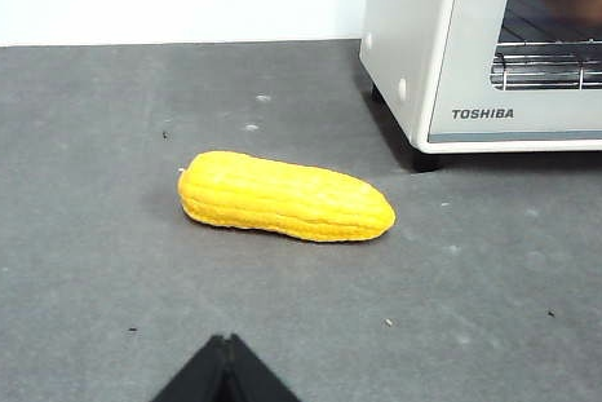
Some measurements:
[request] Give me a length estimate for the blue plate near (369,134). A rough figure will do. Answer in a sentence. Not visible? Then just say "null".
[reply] null
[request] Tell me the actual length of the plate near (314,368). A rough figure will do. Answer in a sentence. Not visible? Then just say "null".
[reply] null
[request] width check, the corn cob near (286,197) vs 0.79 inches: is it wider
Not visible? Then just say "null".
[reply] yes
